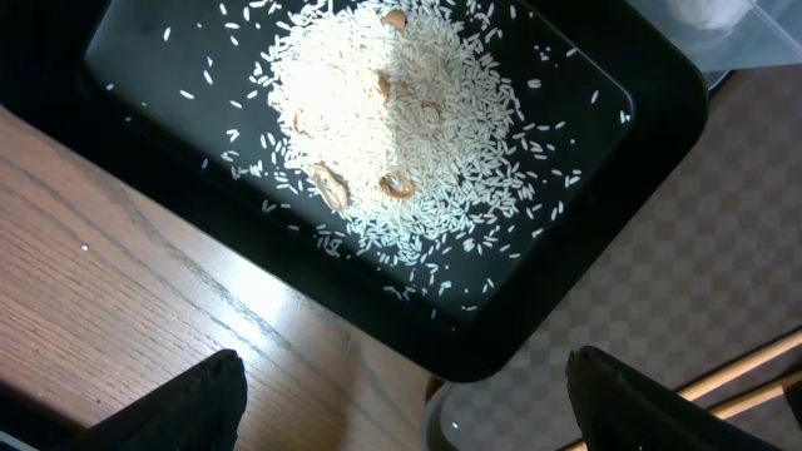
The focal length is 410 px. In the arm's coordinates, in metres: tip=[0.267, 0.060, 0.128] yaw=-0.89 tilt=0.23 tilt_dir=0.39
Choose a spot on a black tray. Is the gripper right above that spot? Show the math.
Black tray: pixel (152, 148)
Spot straight below the gripper: (386, 229)
Gap right in the picture ≈ -0.122 m
Gap up in the picture ≈ 0.043 m
Picture right, in the arm's axes = (cos(yaw), sin(yaw)) = (cos(-0.89), sin(-0.89)) = (0.629, -0.777)
Picture up, in the arm's axes = (-sin(yaw), cos(yaw)) = (0.777, 0.629)
Move = gap right × picture right + gap up × picture up = -0.122 × (0.629, -0.777) + 0.043 × (0.777, 0.629) = (-0.043, 0.122) m
New position = tip + move = (0.267, 0.060) + (-0.043, 0.122) = (0.224, 0.182) m
Length of the move = √((-0.043)² + 0.122²) = 0.129 m
Lined up (within 0.02 m)? 0.129 ≥ 0.02, so no
